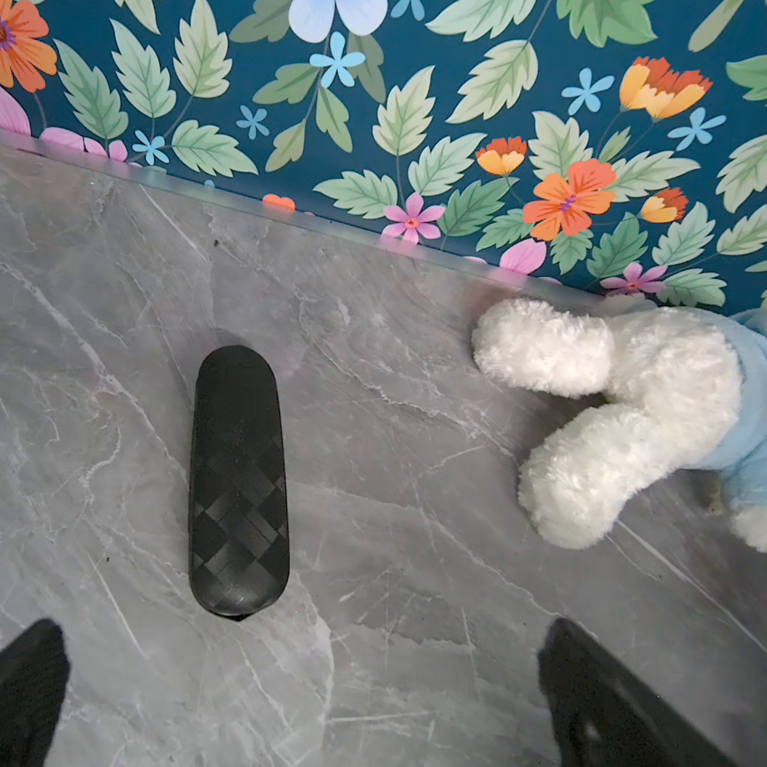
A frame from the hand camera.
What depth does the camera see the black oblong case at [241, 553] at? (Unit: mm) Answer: 286 mm
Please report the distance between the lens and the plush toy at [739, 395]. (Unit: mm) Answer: 337 mm
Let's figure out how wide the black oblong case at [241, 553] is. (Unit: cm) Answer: 5.9 cm
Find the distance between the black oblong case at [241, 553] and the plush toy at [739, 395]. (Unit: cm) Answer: 35.2 cm
